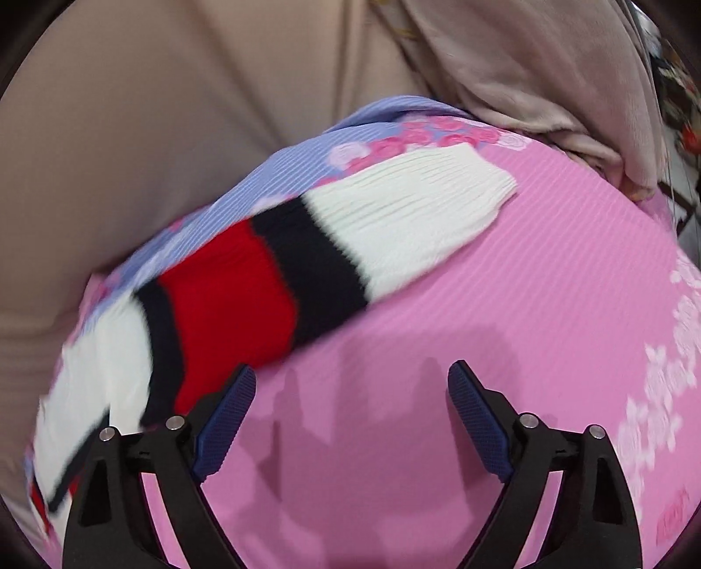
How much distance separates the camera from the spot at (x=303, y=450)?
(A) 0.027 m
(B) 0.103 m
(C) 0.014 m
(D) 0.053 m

B

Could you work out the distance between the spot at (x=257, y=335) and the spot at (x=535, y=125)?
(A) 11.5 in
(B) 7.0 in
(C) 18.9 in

A

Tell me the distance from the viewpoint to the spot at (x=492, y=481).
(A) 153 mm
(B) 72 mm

B

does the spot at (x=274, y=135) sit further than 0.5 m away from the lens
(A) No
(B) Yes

A

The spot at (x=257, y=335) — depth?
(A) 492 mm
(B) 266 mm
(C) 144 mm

C

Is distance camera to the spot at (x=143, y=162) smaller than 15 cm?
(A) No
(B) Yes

A

